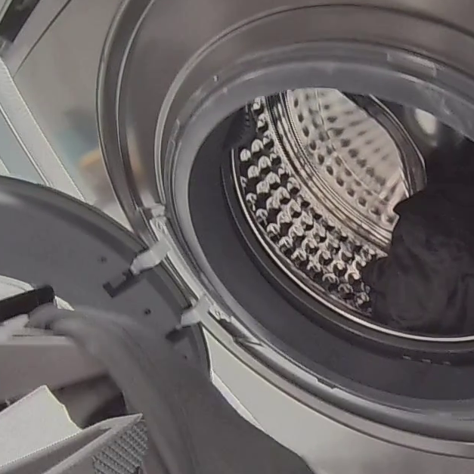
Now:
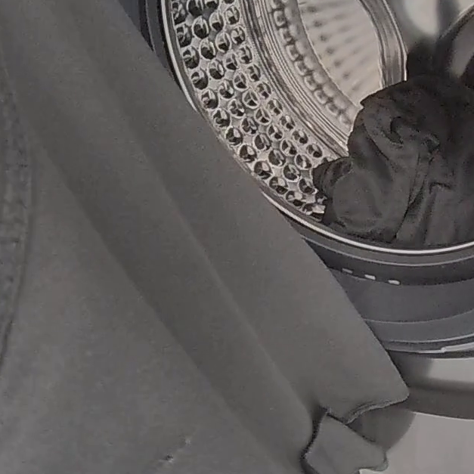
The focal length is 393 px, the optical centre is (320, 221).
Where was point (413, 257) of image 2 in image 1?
[457, 343]
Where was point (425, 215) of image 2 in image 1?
[462, 302]
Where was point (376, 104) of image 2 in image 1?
[409, 220]
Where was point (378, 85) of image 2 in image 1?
[405, 192]
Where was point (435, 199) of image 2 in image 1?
[468, 287]
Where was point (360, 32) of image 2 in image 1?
[382, 144]
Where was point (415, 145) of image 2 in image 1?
[446, 250]
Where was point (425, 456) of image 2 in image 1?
out of view
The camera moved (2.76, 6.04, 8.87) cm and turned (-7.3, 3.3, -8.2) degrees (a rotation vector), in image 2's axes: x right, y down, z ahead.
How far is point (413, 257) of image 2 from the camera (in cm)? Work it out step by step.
Same point in image 1: (457, 343)
Lens distortion: too large to triangulate
Estimated depth ≈ 28.9 cm
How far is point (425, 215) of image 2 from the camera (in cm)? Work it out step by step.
Same point in image 1: (462, 302)
Lens distortion: too large to triangulate
Estimated depth ≈ 33.4 cm
